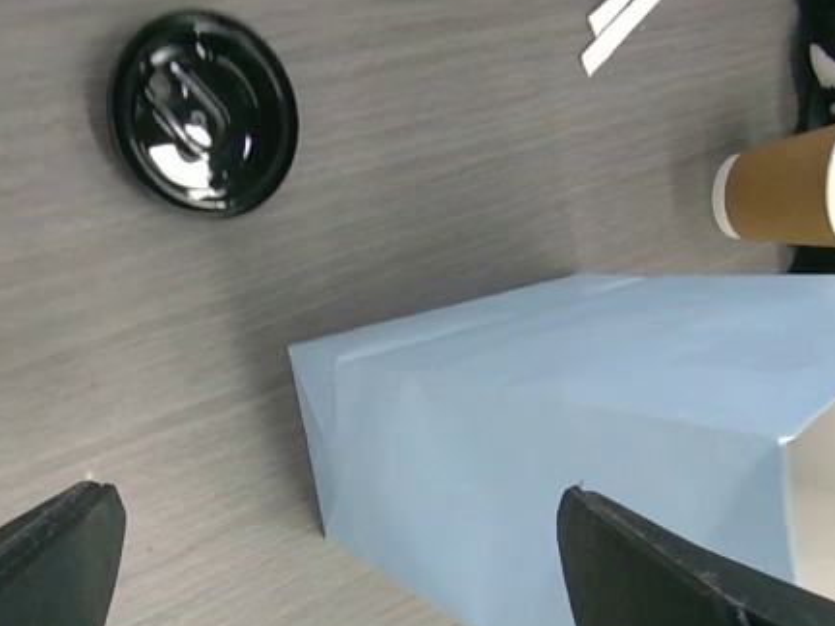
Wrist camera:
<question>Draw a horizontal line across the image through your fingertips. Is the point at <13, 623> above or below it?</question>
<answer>Below</answer>
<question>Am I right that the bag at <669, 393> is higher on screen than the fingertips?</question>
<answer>Yes</answer>
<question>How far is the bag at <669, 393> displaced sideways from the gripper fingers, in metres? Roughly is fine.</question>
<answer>Right: 0.09 m</answer>
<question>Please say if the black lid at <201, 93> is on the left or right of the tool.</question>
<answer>Left</answer>
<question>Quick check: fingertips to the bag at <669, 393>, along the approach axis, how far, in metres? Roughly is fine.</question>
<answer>0.05 m</answer>
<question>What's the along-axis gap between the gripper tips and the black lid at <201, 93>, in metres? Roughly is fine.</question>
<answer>0.25 m</answer>
